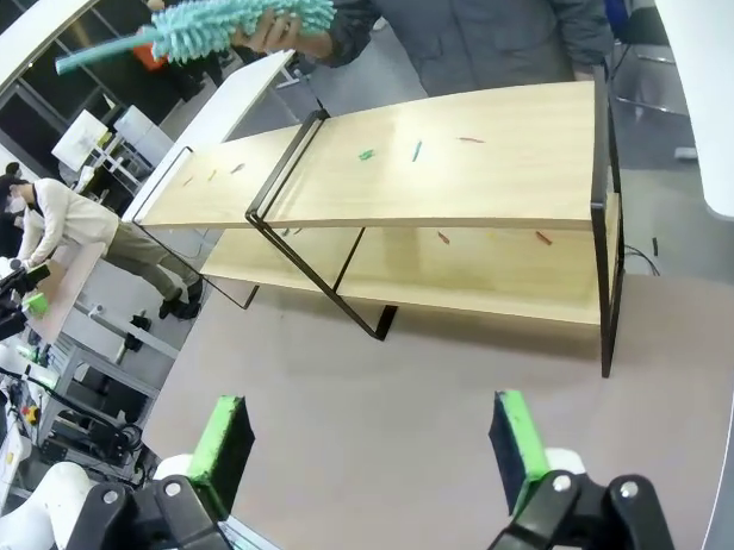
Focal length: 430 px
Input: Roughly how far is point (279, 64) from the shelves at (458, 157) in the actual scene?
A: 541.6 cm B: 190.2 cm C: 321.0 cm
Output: B
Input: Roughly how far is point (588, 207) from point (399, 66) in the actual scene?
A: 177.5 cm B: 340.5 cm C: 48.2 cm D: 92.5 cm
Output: B
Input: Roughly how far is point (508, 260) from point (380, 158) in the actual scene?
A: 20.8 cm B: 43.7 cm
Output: A
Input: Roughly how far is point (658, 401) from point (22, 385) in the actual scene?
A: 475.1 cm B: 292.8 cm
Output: B
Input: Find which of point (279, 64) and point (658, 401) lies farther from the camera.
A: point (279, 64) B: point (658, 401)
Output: A
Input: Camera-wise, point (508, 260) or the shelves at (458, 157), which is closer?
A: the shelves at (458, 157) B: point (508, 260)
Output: A
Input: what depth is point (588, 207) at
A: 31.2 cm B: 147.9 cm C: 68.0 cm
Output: A
